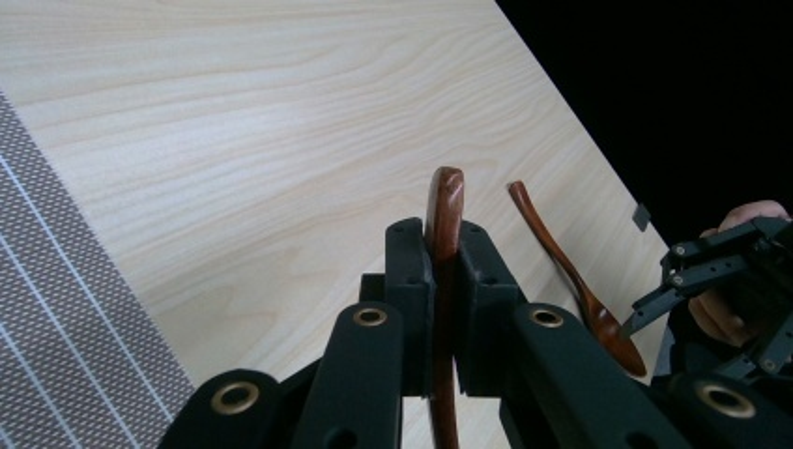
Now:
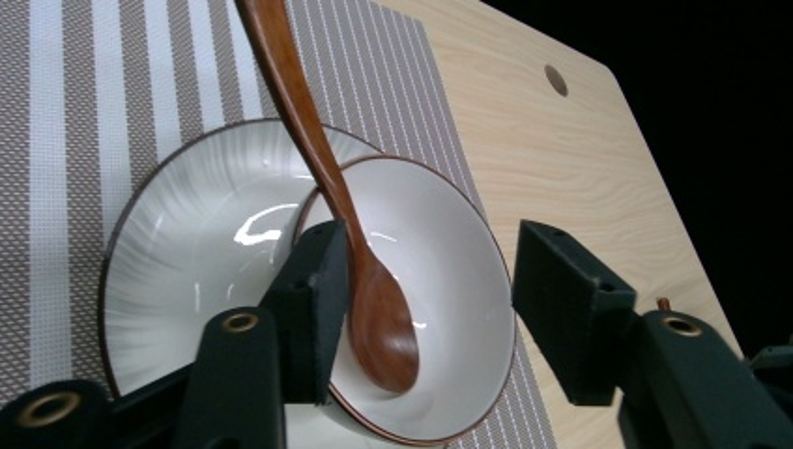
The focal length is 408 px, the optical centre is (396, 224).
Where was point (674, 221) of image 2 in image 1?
[527, 69]
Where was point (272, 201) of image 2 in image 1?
out of view
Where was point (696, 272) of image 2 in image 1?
[565, 125]
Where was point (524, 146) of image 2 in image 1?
[201, 25]
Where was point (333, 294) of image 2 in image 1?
on the gripper
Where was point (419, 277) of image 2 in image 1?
out of view
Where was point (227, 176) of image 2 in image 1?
out of view
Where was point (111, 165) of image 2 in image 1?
out of view
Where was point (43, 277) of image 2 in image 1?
out of view
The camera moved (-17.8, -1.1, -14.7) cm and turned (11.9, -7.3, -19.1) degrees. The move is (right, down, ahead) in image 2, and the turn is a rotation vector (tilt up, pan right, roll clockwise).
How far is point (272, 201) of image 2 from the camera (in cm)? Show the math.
Match in image 1: out of view, so can't triangulate
Depth ~ 21.2 cm
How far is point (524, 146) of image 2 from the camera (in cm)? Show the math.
Match in image 1: (201, 25)
Lens distortion: small
With the camera's turn undone = (201, 25) rotated by (-11.9, 7.3, 19.1) degrees = (326, 89)
Disparity in x = 326 - 524 = -198 px
Pixels from centre = 326 - 396 = -70 px
Depth = (focal length * move right - pixels from centre * move ahead) / disparity = (408 * (-17.8) - (-70) * (-14.7)) / (-198) = (-7262.4 - 1029) / (-198) = -8291.4 / (-198) = 41.9 cm
